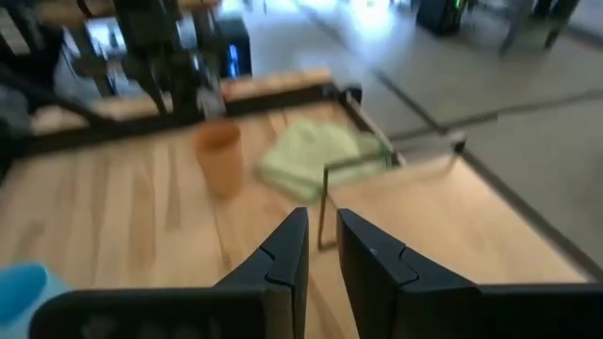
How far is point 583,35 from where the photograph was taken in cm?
353.7

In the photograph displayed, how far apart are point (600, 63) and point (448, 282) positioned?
438.2 centimetres

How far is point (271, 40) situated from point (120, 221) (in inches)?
130.60

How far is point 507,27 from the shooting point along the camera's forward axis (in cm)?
372.9

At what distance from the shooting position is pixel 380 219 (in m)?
0.35

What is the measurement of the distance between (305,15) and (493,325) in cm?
450.9

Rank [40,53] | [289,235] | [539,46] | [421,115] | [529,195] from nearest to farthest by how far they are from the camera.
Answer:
[289,235] < [40,53] < [529,195] < [421,115] < [539,46]

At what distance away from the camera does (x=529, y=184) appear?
193.0cm

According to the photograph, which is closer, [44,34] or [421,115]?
[44,34]

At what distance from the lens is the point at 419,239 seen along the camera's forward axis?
334mm

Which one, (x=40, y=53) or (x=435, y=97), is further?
(x=435, y=97)

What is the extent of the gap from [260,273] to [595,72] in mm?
4182

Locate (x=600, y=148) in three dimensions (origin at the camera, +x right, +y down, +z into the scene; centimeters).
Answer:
(212.6, -15.1, 214.3)

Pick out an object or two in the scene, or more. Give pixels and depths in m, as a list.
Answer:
- pale green folded cloth (316,152): 0.635 m

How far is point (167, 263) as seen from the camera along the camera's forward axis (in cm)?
47.2

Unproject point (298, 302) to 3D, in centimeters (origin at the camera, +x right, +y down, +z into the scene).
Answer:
(0.0, 2.7, 6.3)

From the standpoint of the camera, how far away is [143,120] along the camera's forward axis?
70.7 centimetres

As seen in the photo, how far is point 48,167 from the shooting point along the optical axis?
2.041 feet
